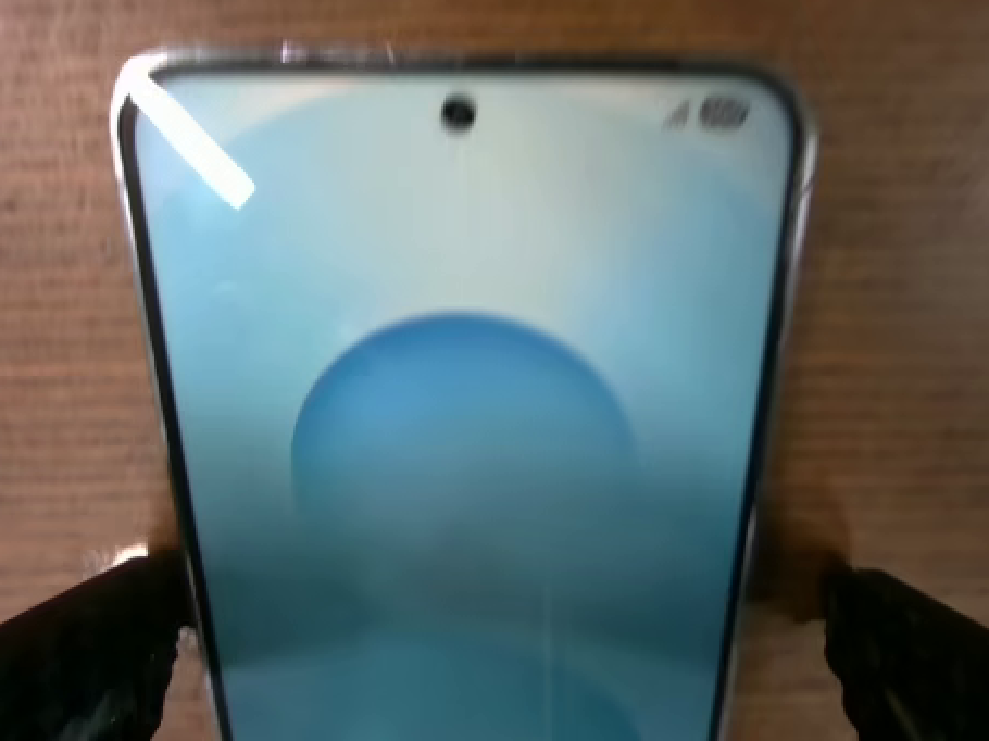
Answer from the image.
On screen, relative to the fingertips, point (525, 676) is lower.
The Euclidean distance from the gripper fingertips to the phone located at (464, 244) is 1.9 inches.
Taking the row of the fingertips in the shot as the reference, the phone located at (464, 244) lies above it.
